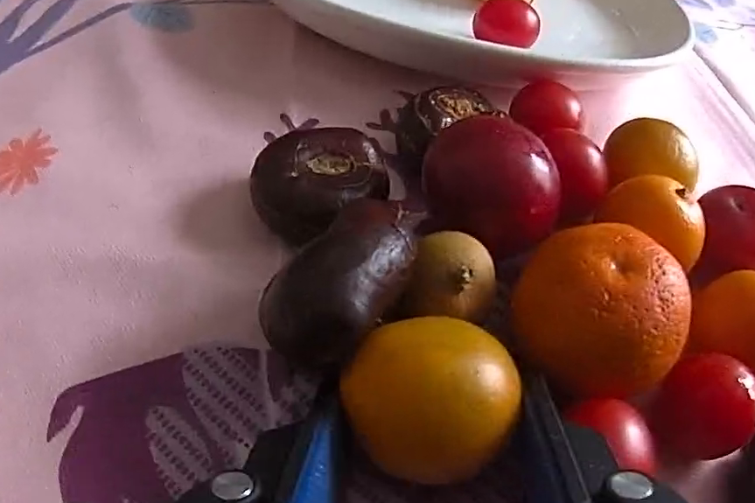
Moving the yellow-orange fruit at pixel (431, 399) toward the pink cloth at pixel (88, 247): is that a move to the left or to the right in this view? left
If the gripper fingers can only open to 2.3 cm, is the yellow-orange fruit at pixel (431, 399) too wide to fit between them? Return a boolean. True
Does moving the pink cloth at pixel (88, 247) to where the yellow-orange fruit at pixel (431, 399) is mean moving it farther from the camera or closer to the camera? closer
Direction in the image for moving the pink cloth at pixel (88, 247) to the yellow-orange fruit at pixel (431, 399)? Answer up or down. down
